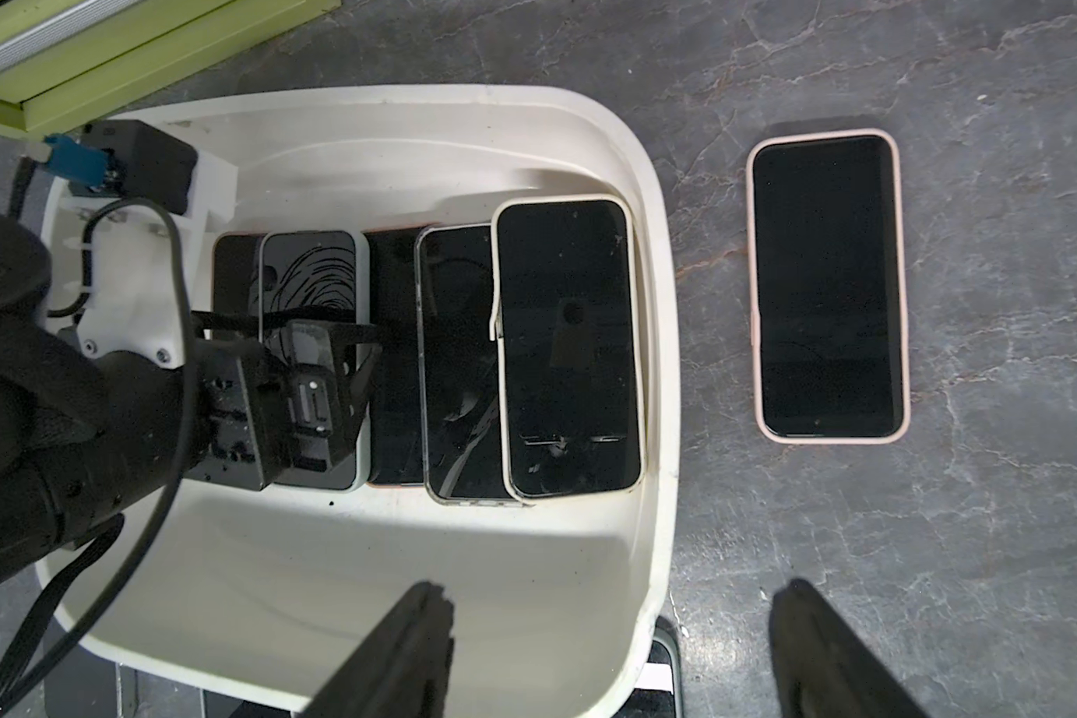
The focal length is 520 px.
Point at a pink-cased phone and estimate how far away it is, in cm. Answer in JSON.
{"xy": [827, 283], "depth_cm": 27.7}
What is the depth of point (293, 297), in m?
0.32
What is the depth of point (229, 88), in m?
0.37
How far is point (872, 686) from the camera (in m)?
0.07
